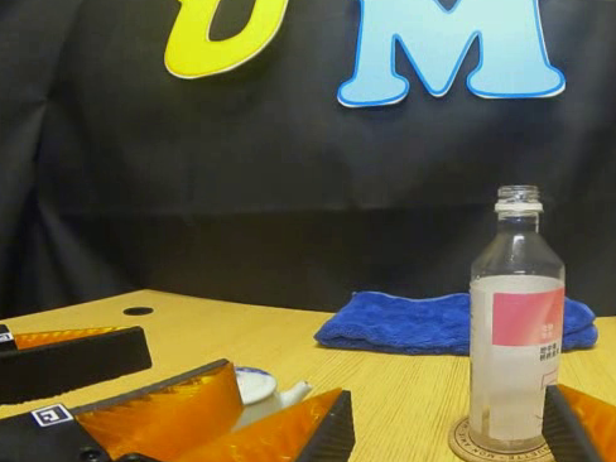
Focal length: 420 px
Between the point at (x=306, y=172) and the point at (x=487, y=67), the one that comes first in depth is the point at (x=487, y=67).
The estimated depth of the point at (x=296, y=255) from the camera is 69.2 centimetres.
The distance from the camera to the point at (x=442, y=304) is 54.0 centimetres.
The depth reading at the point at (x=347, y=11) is 62.3 centimetres.
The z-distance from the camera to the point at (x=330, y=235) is 66.1 centimetres.
